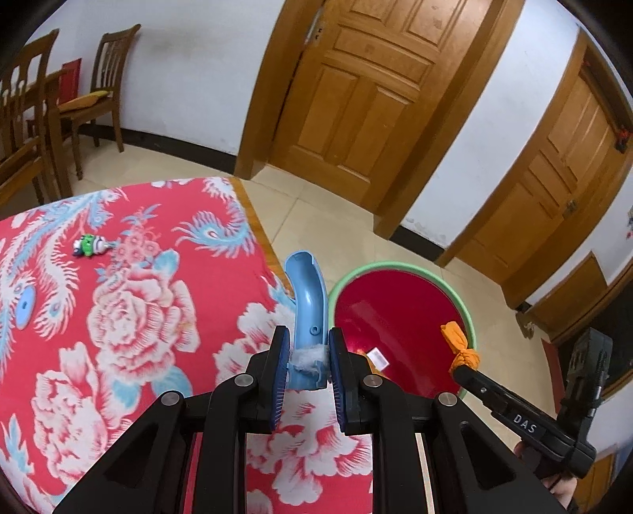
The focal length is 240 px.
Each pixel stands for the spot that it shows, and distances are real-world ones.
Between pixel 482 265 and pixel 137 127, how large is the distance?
8.999 ft

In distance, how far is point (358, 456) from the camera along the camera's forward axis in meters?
0.162

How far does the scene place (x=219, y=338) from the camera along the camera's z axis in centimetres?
19.5

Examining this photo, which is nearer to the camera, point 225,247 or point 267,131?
point 225,247

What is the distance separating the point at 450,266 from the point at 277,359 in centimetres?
171.3

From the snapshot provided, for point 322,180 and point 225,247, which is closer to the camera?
point 225,247

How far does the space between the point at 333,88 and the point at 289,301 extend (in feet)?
4.415

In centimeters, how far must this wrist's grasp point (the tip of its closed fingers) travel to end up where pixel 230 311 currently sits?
11.3

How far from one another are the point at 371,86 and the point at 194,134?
1.055 metres

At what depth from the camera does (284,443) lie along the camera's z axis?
155 millimetres

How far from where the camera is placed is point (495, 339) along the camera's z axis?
1.203 meters

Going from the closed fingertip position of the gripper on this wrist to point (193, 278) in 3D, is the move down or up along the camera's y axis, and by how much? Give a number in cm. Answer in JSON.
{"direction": "up", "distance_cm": 2.7}

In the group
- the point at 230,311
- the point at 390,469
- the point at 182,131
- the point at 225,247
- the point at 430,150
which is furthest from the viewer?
the point at 182,131

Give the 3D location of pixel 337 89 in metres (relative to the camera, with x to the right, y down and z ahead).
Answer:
(0.145, -1.003, 1.078)

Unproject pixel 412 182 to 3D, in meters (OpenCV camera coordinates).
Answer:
(0.516, -0.452, 1.120)

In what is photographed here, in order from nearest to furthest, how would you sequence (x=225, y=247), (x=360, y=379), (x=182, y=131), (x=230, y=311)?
(x=360, y=379)
(x=230, y=311)
(x=225, y=247)
(x=182, y=131)

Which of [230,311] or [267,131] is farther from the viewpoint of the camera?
[267,131]

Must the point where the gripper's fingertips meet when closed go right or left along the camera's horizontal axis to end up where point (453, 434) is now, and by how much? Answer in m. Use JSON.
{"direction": "right", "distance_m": 0.041}

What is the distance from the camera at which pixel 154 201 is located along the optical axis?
268 millimetres

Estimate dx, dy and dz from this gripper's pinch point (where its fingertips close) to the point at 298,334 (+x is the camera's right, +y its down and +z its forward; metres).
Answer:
(-0.007, 0.000, 0.001)

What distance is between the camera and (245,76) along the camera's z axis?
901 mm

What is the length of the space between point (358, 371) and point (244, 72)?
1.345m

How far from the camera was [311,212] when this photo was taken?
131.5 cm

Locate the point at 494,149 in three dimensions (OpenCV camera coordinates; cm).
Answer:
(91.2, -60.4, 85.2)

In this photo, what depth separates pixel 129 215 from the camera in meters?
0.239

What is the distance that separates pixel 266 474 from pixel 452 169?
4.347 feet

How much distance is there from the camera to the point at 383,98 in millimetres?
1040
